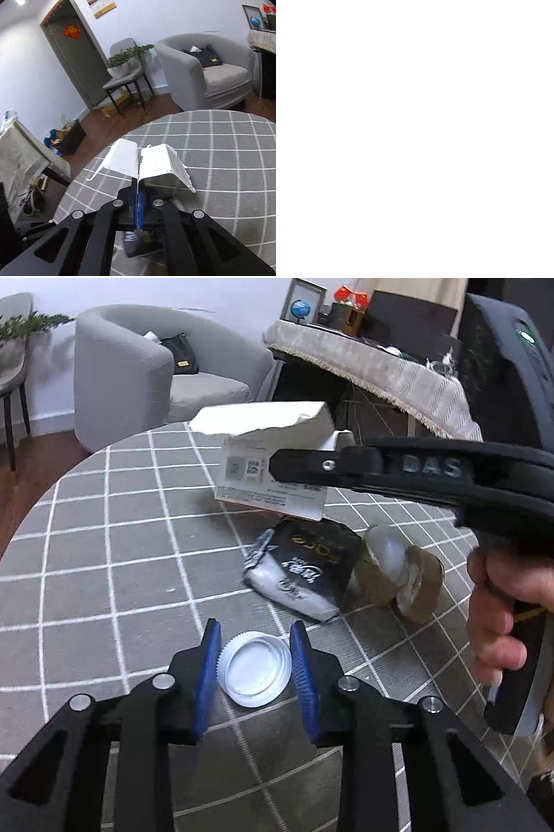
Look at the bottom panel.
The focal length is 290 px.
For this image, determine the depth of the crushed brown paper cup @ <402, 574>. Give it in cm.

about 17.1cm

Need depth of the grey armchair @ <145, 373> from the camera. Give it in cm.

about 56.3cm

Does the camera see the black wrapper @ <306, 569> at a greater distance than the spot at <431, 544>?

no

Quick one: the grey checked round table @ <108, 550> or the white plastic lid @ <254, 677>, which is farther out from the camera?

the grey checked round table

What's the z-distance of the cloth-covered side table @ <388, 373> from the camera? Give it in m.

about 0.823m

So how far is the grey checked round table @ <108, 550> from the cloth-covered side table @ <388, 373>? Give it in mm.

about 1064mm

